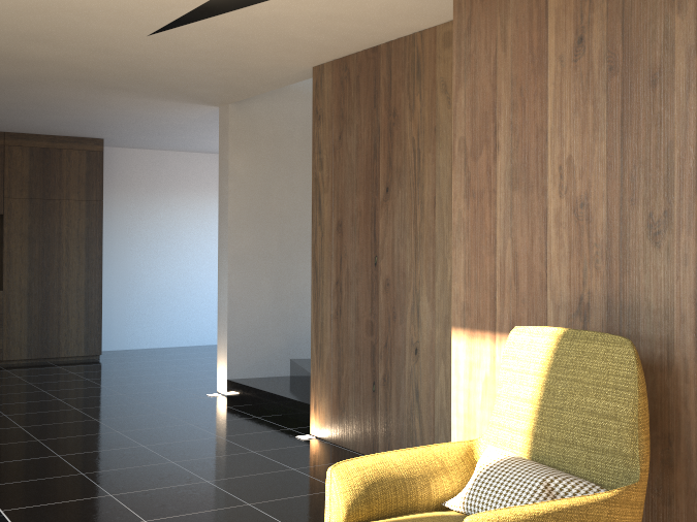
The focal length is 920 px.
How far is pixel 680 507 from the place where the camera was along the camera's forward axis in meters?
2.94

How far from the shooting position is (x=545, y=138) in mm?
3453

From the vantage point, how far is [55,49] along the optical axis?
6169mm

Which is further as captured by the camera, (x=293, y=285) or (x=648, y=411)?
(x=293, y=285)

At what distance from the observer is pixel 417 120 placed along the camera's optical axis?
5555mm

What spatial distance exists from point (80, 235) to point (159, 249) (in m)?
1.58

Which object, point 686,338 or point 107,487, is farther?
point 107,487

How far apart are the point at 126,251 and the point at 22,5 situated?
24.5 feet

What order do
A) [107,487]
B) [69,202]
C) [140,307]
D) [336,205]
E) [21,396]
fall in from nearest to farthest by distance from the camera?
[107,487]
[336,205]
[21,396]
[69,202]
[140,307]

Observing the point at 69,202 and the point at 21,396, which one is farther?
the point at 69,202

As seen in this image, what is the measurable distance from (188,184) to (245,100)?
4.44m

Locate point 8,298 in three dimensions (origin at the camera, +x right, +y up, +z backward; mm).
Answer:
(-3918, -432, -10712)

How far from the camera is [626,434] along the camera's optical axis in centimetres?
278

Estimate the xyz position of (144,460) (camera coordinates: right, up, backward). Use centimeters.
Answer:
(-131, -128, -594)

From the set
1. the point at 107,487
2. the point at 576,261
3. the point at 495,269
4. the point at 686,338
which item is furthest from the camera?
the point at 107,487

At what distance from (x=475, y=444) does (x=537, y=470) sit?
454 millimetres

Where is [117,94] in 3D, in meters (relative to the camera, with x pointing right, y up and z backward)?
(-2.01, 1.45, -7.98)

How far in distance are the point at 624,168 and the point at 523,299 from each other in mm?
700

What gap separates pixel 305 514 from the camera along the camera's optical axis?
4.74 m

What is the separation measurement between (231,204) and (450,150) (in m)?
3.62

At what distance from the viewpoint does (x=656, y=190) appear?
3.01 metres

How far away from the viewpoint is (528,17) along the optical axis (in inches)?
139

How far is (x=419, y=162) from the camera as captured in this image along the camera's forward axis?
5537mm
